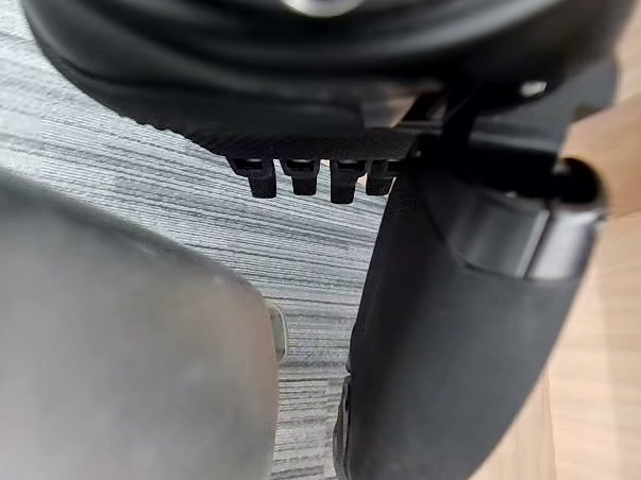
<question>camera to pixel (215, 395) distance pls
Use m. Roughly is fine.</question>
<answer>0.08 meters.</answer>
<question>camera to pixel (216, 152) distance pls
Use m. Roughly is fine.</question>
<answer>0.08 meters.</answer>
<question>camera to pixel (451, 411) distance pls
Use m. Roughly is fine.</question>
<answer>0.05 meters.</answer>
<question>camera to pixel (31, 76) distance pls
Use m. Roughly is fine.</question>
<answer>0.41 meters.</answer>
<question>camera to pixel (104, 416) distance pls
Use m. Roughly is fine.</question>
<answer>0.06 meters.</answer>
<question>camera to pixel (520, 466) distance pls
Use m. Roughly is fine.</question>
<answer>0.53 meters.</answer>
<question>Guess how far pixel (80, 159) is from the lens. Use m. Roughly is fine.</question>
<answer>0.42 meters.</answer>
